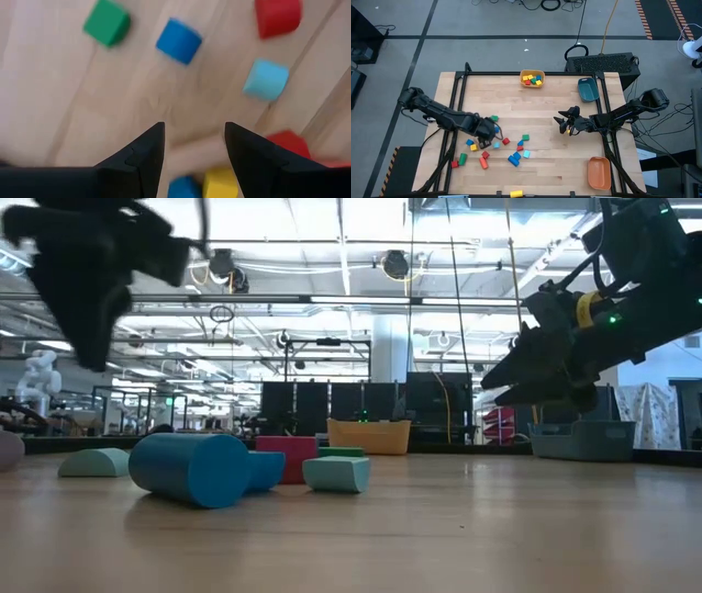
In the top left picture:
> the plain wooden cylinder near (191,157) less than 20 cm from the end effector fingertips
yes
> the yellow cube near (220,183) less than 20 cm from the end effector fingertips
yes
